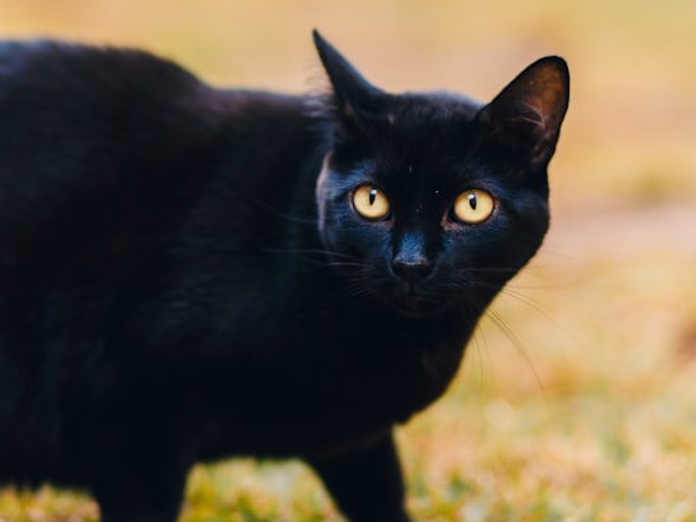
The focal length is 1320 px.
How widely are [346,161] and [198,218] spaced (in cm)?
27

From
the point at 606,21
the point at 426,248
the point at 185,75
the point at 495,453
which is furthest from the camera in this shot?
the point at 606,21

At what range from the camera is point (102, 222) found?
2172 millimetres

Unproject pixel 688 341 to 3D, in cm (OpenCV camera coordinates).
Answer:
(99, 23, 384)

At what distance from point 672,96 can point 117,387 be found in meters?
4.75

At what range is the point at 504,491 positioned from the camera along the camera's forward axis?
2.76m

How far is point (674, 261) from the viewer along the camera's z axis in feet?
13.9

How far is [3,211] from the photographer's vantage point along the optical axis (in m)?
2.18

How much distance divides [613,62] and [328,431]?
16.7 feet

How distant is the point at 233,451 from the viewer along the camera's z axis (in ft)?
7.20

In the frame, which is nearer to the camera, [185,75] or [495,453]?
[185,75]

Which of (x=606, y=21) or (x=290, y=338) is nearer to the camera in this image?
(x=290, y=338)

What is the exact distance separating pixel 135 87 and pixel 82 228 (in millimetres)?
285

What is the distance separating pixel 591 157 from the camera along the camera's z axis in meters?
5.48

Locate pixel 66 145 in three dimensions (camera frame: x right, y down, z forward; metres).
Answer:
(-0.47, -0.19, 2.21)

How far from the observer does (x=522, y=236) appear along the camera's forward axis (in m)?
2.07

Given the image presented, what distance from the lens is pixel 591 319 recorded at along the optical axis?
3.92m

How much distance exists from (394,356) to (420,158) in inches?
12.7

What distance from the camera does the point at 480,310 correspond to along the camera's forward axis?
212 centimetres

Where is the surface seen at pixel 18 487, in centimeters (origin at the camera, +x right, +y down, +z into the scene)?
(-56, 38, 228)

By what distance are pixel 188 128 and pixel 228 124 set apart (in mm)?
67

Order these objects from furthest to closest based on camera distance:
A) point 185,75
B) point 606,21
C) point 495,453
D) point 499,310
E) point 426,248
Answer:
point 606,21
point 499,310
point 495,453
point 185,75
point 426,248
